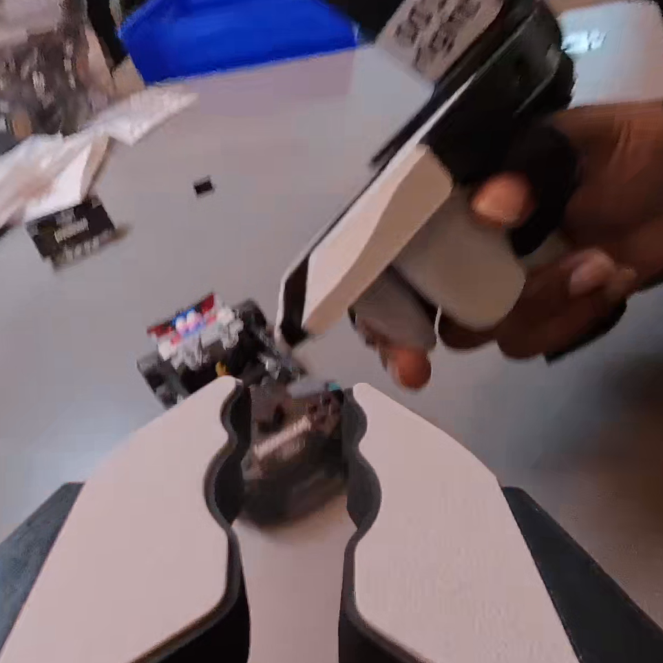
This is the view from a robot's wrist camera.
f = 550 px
The depth of the surface at x=500, y=227 is 0.172 m.
In this photo, of the surface at x=35, y=266 and the surface at x=562, y=245, the more distant one is the surface at x=35, y=266.
Of the two, the surface at x=45, y=208 and the surface at x=266, y=360, the one nearest the camera is the surface at x=266, y=360.
Straight-line distance, the surface at x=562, y=245 to the surface at x=266, y=360: 0.158 m.
In this image, the depth of the surface at x=275, y=270 is roughly 0.403 m.
The distance from the camera to the surface at x=266, y=82 is 0.666 m.
distance from the surface at x=35, y=266 to the surface at x=500, y=227 is roughly 0.429 m
A straight line from the surface at x=45, y=208 to the surface at x=275, y=270 would be 0.279 m long.
